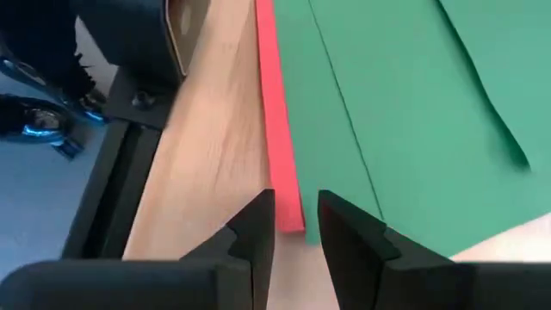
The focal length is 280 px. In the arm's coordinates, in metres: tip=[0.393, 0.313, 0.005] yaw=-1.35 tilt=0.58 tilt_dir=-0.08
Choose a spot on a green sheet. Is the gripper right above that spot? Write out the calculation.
Green sheet: pixel (328, 156)
Where the gripper would land: (295, 204)
Gap right in the picture ≈ 0.017 m
Gap up in the picture ≈ 0.022 m
Picture right, in the arm's axes = (cos(yaw), sin(yaw)) = (cos(-1.35), sin(-1.35)) = (0.219, -0.976)
Picture up, in the arm's axes = (-sin(yaw), cos(yaw)) = (0.976, 0.219)
Move = gap right × picture right + gap up × picture up = 0.017 × (0.219, -0.976) + 0.022 × (0.976, 0.219) = (0.025, -0.012) m
New position = tip + move = (0.393, 0.313) + (0.025, -0.012) = (0.418, 0.301) m
Length of the move = √(0.025² + (-0.012)²) = 0.028 m
Lined up (within 0.02 m)? 0.028 ≥ 0.02, so no
